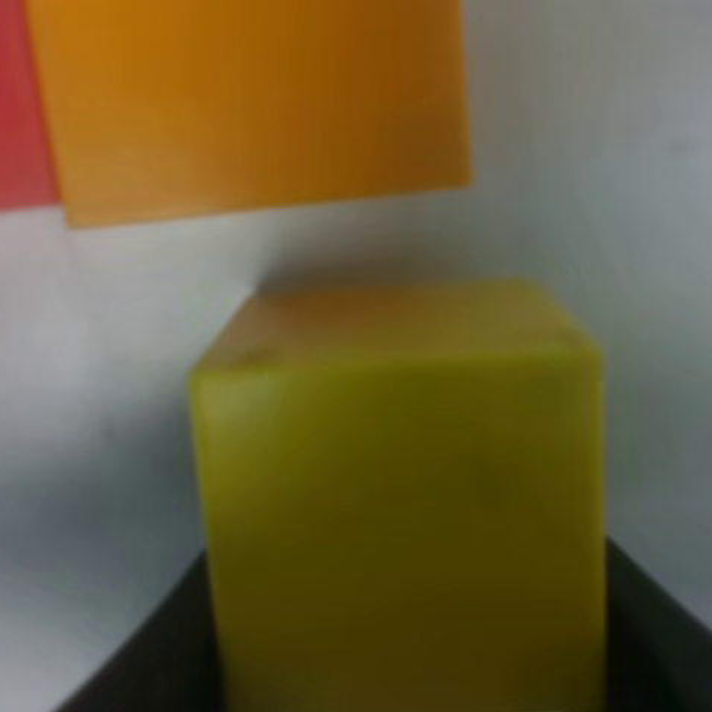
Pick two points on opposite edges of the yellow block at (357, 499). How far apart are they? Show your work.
True size: about 4.0 cm
Endpoints: (201, 501), (602, 496)
Size in the image = sqrt((602 - 201)^2 + (501 - 496)^2) = 401 px
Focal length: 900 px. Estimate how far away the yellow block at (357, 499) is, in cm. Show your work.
Depth = focal length * true size / size in the image = 900 * 4.0 / 401 = 9.0 cm
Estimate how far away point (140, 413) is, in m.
0.135
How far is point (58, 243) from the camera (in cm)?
13.1
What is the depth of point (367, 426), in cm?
8.8
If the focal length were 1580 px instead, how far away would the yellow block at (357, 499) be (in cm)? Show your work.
Depth = focal length * true size / size in the image = 1580 * 4.0 / 401 = 15.8 cm
